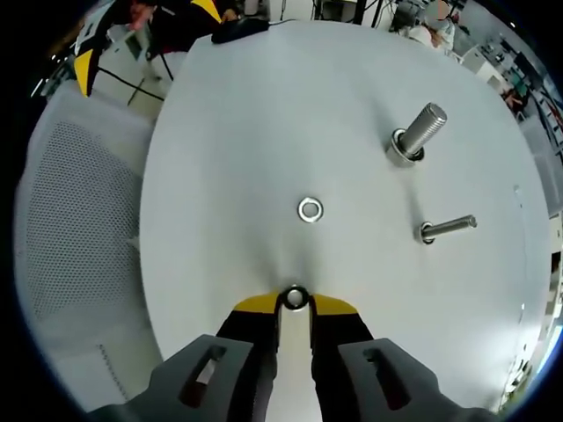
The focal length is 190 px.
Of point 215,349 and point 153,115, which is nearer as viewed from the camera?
point 215,349

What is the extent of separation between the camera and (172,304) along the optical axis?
0.391 feet

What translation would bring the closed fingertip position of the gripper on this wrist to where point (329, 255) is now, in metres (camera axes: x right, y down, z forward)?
(0.025, -0.033, 0.001)

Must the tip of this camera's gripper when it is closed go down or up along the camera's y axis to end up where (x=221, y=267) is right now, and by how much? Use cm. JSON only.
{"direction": "up", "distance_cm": 2.3}

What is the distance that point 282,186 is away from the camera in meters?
0.14

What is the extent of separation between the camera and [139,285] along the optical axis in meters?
0.13

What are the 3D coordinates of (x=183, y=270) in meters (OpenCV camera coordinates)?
(-0.082, 0.044, 0.126)

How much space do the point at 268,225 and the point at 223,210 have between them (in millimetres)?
37

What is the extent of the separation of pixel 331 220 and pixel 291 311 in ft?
0.23

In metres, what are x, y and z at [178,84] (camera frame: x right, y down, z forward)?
(-0.155, -0.185, 0.182)

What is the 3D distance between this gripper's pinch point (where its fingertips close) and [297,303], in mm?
8

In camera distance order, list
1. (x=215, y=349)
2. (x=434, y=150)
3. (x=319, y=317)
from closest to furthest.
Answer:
(x=215, y=349)
(x=319, y=317)
(x=434, y=150)

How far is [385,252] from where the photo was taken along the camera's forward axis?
0.411 ft

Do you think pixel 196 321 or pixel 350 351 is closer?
pixel 350 351

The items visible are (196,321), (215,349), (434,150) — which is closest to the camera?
(215,349)

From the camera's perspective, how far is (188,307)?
119 mm

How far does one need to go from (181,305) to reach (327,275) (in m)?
0.12

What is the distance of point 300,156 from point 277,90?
89 mm

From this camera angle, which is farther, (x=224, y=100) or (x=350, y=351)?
(x=224, y=100)

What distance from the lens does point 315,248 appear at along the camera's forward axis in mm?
128

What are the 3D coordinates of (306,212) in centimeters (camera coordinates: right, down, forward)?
(1.4, -0.2, 13.4)

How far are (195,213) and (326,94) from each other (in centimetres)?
17.2

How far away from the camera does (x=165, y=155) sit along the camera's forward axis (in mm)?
152

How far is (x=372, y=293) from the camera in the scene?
11.8 cm

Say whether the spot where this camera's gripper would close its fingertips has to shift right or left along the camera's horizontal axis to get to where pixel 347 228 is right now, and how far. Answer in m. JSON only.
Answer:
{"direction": "right", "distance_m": 0.040}

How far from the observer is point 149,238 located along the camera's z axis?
133 millimetres

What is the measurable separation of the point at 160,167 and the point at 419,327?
0.918 ft
